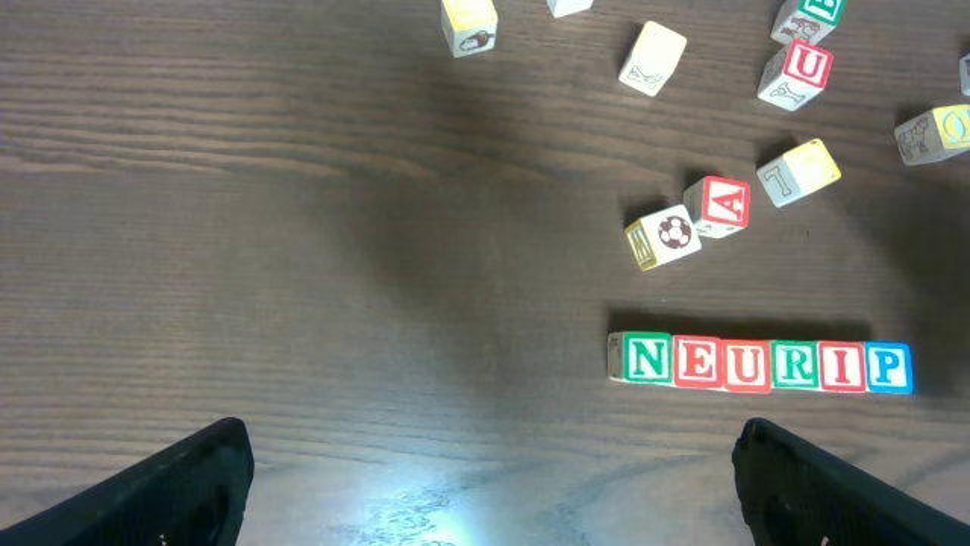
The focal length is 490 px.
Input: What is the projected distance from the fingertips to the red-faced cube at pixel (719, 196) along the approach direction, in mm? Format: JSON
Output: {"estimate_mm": 225}
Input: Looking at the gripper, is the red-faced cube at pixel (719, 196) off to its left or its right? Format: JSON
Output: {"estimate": "right"}
